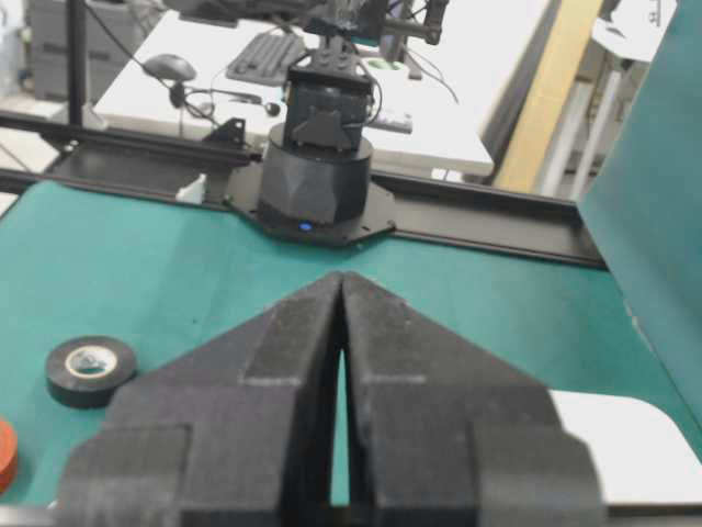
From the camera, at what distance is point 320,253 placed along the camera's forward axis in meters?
0.77

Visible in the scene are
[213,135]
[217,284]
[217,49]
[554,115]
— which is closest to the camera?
[217,284]

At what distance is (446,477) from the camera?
0.255 ft

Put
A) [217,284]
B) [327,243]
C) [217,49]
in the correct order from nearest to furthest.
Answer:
[217,284] < [327,243] < [217,49]

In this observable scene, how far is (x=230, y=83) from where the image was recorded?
4.165ft

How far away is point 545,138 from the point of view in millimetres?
2448

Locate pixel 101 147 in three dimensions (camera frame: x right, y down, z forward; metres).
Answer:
(-0.321, -0.160, 0.920)

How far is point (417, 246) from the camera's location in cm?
82.7

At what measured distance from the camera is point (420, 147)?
3.958ft

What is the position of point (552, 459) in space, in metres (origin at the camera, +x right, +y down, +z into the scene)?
(0.022, 0.021, 0.078)

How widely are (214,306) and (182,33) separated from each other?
41.13 inches

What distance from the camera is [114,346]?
1.784 ft

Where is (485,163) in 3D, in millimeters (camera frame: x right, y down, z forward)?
(230, -183, 1205)

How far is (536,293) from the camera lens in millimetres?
781

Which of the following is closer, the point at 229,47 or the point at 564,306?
the point at 564,306

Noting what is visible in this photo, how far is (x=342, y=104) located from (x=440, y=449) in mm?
677

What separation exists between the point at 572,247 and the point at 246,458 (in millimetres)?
868

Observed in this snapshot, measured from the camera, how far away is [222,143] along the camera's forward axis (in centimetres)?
101.1

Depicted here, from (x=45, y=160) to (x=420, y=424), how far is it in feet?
3.06

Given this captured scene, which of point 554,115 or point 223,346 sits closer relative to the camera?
point 223,346

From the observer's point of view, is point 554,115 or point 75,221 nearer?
point 75,221

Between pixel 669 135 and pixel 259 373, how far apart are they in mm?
702

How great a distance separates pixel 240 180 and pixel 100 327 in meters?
0.32
